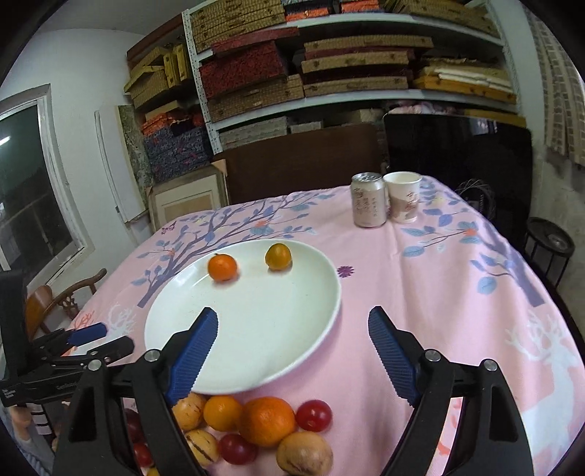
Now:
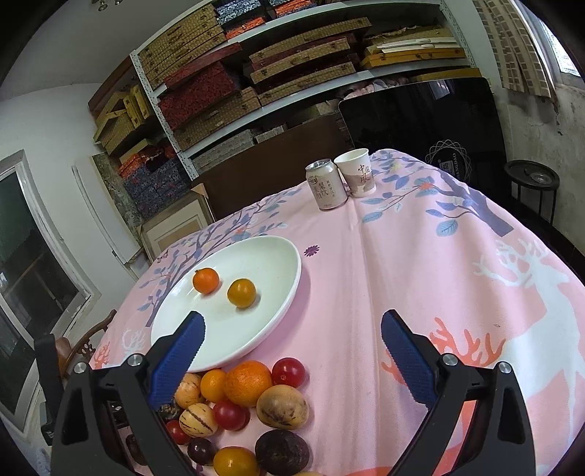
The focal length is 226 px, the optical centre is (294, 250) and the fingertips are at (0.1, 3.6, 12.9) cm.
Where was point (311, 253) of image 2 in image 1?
[345, 274]
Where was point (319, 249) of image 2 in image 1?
[353, 272]
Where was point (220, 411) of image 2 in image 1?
[228, 444]
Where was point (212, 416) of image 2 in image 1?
[217, 449]
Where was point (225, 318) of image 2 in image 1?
[239, 327]
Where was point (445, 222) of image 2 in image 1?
[485, 278]
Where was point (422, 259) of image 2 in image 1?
[463, 315]
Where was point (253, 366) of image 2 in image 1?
[280, 406]
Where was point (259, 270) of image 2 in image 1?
[284, 280]
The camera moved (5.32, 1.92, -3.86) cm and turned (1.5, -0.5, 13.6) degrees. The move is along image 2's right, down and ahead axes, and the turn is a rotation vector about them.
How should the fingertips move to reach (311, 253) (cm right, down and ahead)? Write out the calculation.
Same point in image 1: (345, 274)
Lens distortion: small
Without the rotation = (345, 274) rotated by (-1.5, 0.5, -13.6) degrees = (352, 267)
Parallax in x = 352 - 311 = 41 px
Pixels from centre = 352 - 294 = 58 px
Depth = (focal length * move right - pixels from centre * move ahead) / parallax = (226 * 5.32 - 58 * (-3.86)) / 41 = (1202.32 - (-223.88)) / 41 = 1426.2 / 41 = 34.8 cm
Right of the camera = (x - centre x) * depth / focal length = (311 - 294) * 34.8 / 226 = 2.6 cm
Down from the camera = (y - centre y) * depth / focal length = (253 - 250) * 34.8 / 226 = 0.5 cm
Offset = (right, down, depth) - fingertips = (2.6, 0.5, 34.8) - (0.1, 3.6, 12.9) = (2.5, -3.1, 21.9) cm
Between the fingers? no
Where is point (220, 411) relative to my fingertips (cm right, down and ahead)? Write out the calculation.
Same point in image 1: (228, 444)
Lens distortion: too large to triangulate
Depth: about 15.3 cm
Right of the camera: about -6.5 cm
Down from the camera: about 14.1 cm
Offset = (right, down, depth) - fingertips = (-6.5, 14.1, 15.3) - (0.1, 3.6, 12.9) = (-6.6, 10.5, 2.4) cm
Between the fingers? no
